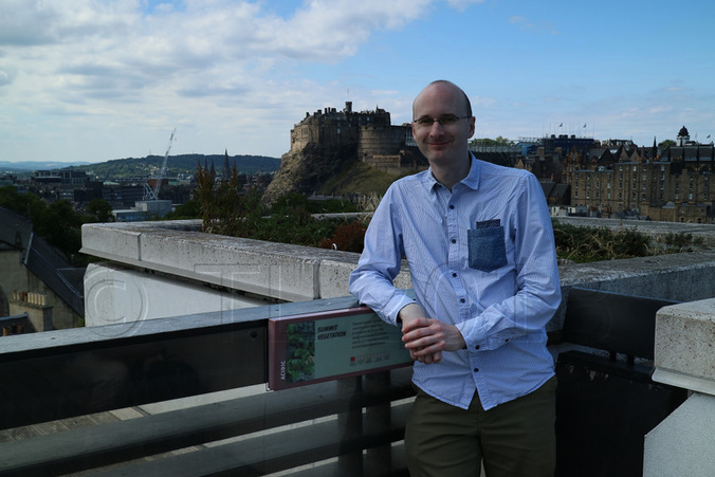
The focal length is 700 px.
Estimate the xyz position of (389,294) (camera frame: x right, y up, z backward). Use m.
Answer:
(0.11, -0.19, -2.37)

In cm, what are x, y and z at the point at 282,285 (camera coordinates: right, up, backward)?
(-54, -34, -508)

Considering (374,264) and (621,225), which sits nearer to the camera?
(374,264)

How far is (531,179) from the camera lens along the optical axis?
95.8 inches

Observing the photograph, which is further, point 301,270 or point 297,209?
point 297,209

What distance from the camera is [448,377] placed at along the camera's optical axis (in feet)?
7.79

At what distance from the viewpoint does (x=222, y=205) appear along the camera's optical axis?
871 cm

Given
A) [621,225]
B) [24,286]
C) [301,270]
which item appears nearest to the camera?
[301,270]

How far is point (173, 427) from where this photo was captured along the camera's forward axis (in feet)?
7.01

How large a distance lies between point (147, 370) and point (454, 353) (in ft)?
3.28

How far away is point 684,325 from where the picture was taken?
2.39 metres

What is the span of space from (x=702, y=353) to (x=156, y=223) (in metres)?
7.36

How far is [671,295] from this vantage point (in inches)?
175

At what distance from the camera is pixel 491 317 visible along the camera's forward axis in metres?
2.26

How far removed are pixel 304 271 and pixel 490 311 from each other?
8.73 ft

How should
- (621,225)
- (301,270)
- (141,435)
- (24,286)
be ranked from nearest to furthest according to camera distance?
(141,435) → (301,270) → (621,225) → (24,286)

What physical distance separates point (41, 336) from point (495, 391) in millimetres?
1412

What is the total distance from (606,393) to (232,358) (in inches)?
57.6

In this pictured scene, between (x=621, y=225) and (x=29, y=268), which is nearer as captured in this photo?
(x=621, y=225)

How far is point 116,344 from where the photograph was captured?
77.0 inches

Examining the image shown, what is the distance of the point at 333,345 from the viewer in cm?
238

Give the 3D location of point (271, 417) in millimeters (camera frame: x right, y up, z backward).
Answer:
(-287, -596, -2328)

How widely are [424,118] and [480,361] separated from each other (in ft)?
2.82
